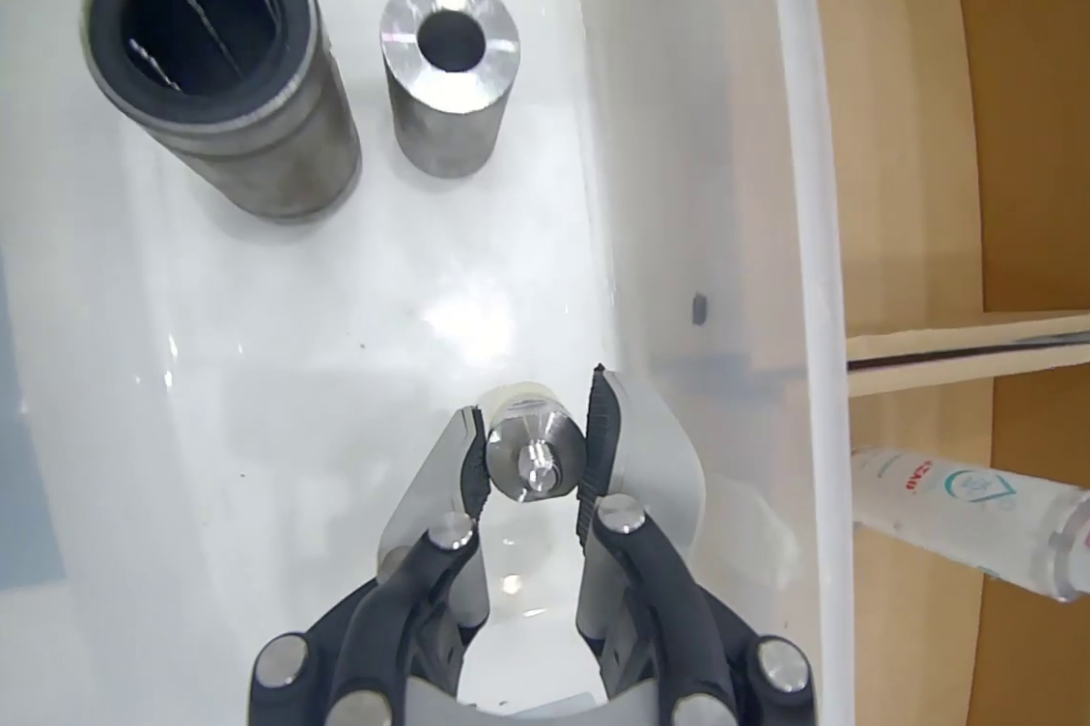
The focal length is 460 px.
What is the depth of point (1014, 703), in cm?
24.9
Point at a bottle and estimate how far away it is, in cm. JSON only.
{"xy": [948, 515], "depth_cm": 17.0}
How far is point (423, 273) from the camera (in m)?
0.175
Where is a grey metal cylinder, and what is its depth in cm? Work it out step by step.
Pixel: (450, 47)
Endpoints: (388, 83), (518, 61)
Apparent span = sqrt((518 - 388)**2 + (83 - 61)**2) = 132 px
True span ~ 3.7 cm
Distance from the camera = focal length * true span / apparent span = 460 * 3.7 / 132 = 12.9 cm
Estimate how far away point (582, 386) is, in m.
0.194
